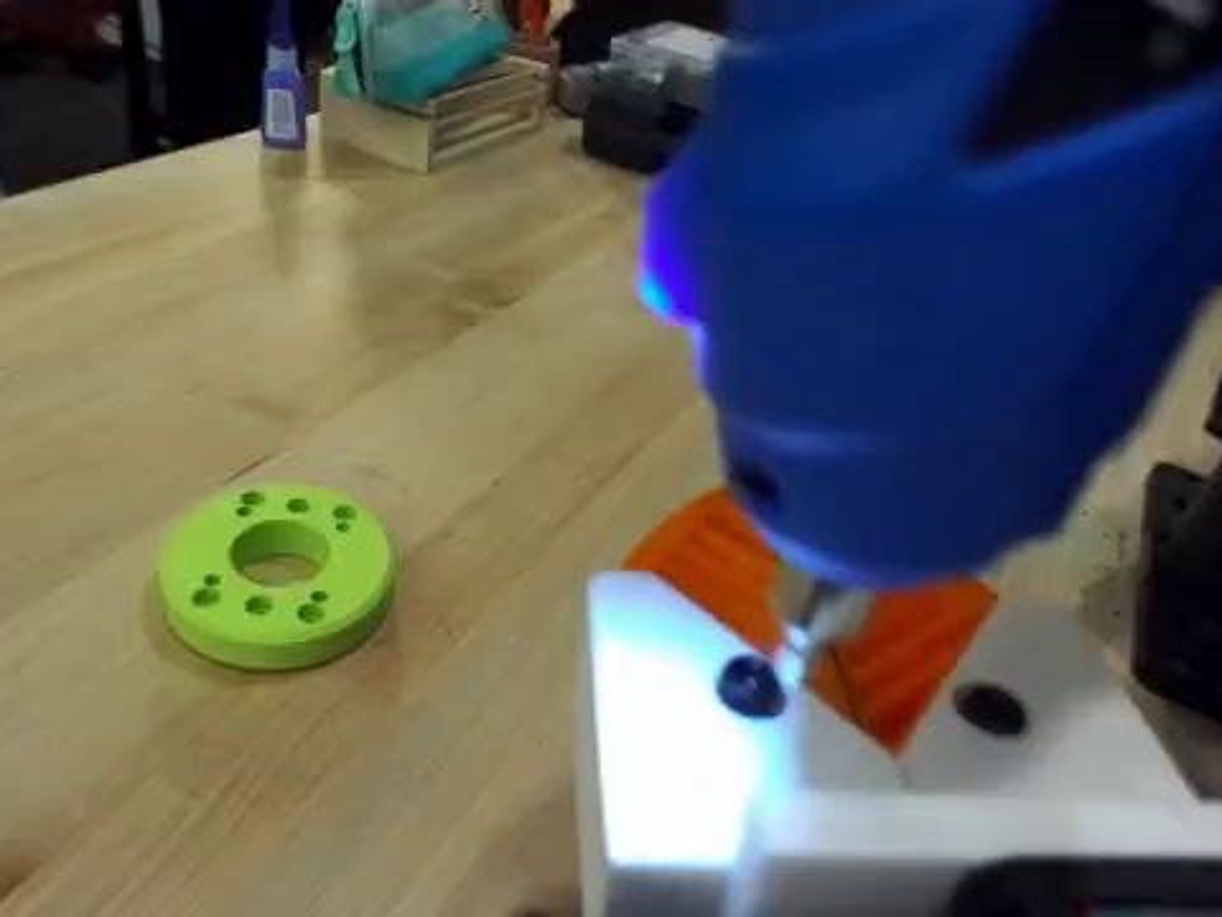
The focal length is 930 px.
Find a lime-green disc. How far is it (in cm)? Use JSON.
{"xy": [258, 625], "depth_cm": 33.4}
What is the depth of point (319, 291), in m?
0.58
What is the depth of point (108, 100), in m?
2.91
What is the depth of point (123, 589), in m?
0.36
